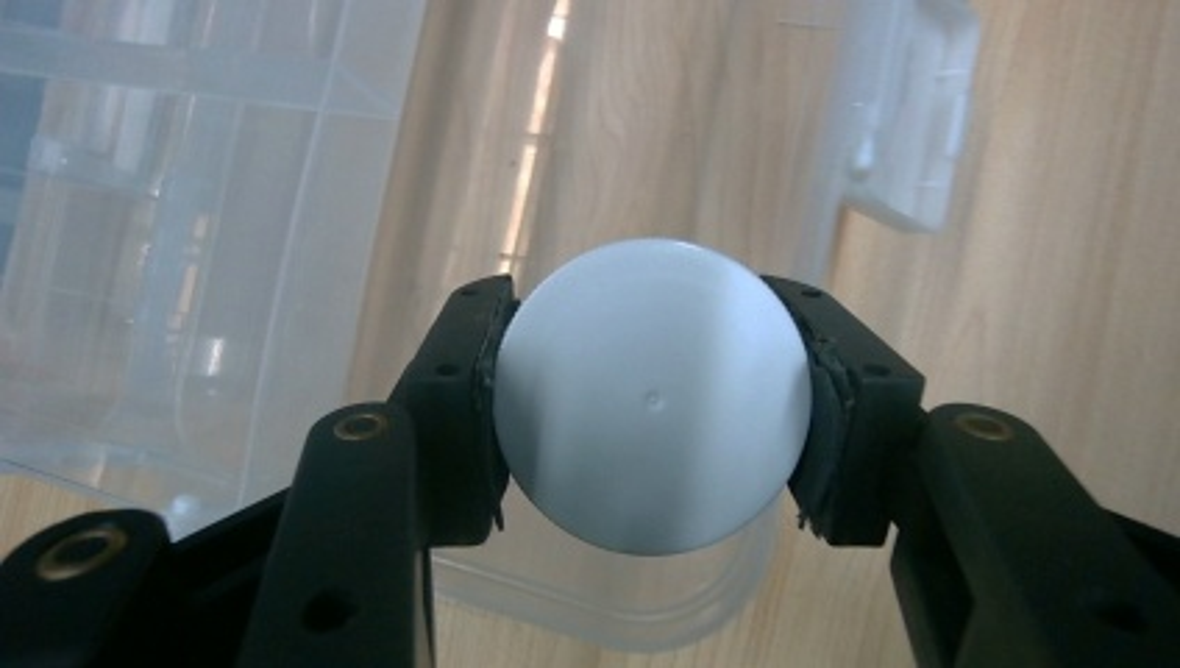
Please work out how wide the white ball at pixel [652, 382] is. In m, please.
Close to 0.045 m.
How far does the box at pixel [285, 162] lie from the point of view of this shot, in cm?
Estimated at 29.0 cm.
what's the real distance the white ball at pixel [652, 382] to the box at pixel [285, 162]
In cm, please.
roughly 27.2 cm
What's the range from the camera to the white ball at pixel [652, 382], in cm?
It's about 8.7 cm away.
